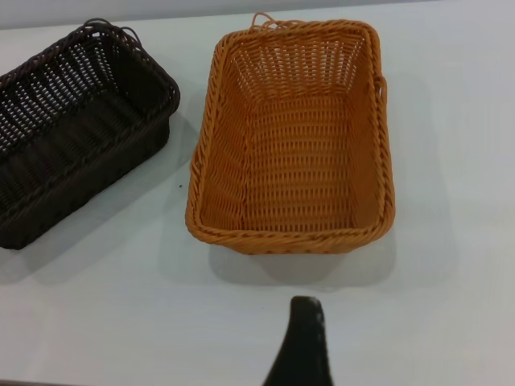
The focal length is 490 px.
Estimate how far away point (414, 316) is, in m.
0.468
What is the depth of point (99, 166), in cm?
53.5
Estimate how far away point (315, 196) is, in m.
0.546
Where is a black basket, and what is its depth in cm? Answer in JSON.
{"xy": [86, 108], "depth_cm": 67.3}
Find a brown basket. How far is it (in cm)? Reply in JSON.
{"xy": [292, 164], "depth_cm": 57.4}
